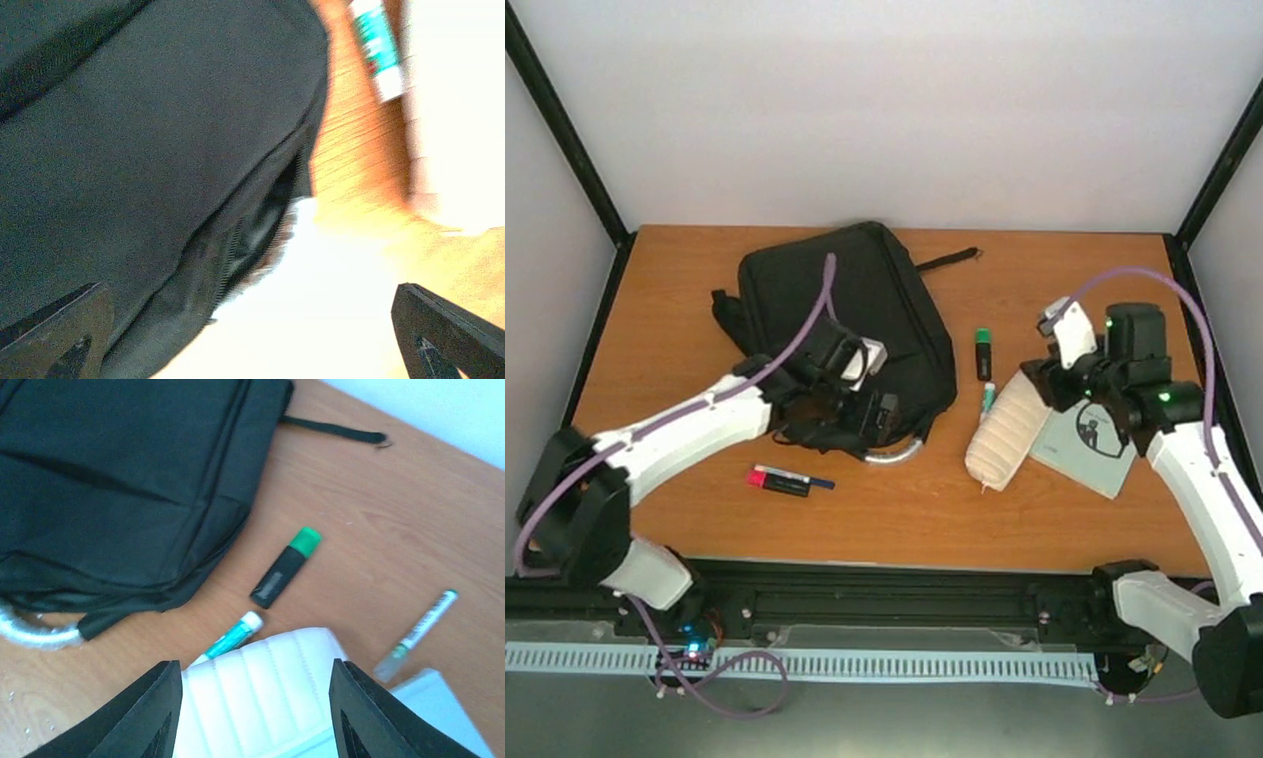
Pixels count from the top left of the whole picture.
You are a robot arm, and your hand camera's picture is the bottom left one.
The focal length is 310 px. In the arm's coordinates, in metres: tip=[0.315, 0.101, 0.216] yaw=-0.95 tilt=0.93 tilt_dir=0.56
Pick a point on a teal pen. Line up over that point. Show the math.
Teal pen: pixel (233, 635)
Spot straight below the gripper: (242, 707)
Gap right in the image ~ -0.010 m
Gap up in the image ~ 0.064 m
Image right, in the arm's axes = (cos(yaw), sin(yaw)) = (cos(-0.95), sin(-0.95)) = (0.582, -0.813)
Image up, in the arm's axes = (-sin(yaw), cos(yaw)) = (0.813, 0.582)
Move = gap right * image right + gap up * image up = -0.010 * (0.582, -0.813) + 0.064 * (0.813, 0.582) = (0.046, 0.045) m
New position = tip + move = (0.315, 0.101) + (0.046, 0.045) = (0.361, 0.146) m
Distance to move = sqrt(0.046**2 + 0.045**2) = 0.064 m
Lined up to begin with (within 0.02 m)? 0.064 >= 0.02, so no
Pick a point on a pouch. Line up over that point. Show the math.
Pouch: pixel (260, 695)
Spot straight below the gripper: (242, 707)
Gap right in the image ~ 0.014 m
Gap up in the image ~ 0.008 m
Image right, in the arm's axes = (cos(yaw), sin(yaw)) = (cos(-0.95), sin(-0.95)) = (0.582, -0.813)
Image up, in the arm's axes = (-sin(yaw), cos(yaw)) = (0.813, 0.582)
Move = gap right * image right + gap up * image up = 0.014 * (0.582, -0.813) + 0.008 * (0.813, 0.582) = (0.015, -0.007) m
New position = tip + move = (0.315, 0.101) + (0.015, -0.007) = (0.330, 0.094) m
Distance to move = sqrt(0.015**2 + (-0.007)**2) = 0.017 m
Lined up to begin with (within 0.02 m)? 0.017 < 0.02, so yes
